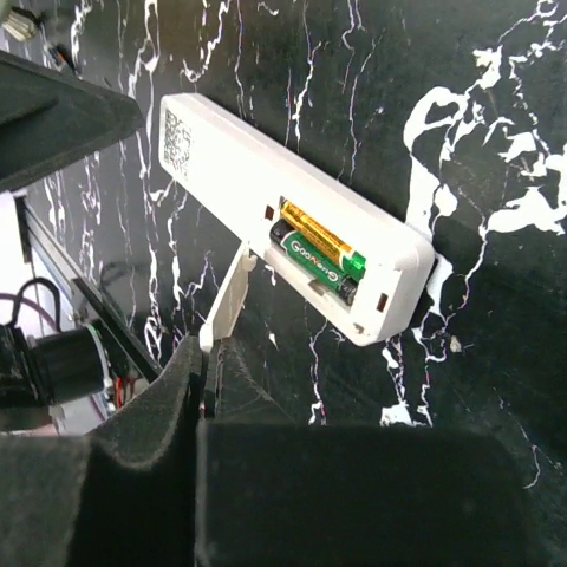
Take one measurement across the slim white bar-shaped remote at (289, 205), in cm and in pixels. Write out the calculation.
Real size ≈ 3.9 cm
Opposite edges: (257, 254), (315, 167)
Size in the image = √((315 - 257)² + (254 - 167)²) = 105 px
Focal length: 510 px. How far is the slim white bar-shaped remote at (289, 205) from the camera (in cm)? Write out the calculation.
Depth = focal length · real size / size in the image = 510 · 3.9 / 105 = 18.9 cm
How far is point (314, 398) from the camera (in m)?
0.222
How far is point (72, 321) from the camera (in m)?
0.579
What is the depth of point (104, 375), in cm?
44.7
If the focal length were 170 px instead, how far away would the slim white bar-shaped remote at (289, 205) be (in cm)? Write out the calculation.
Depth = focal length · real size / size in the image = 170 · 3.9 / 105 = 6.3 cm
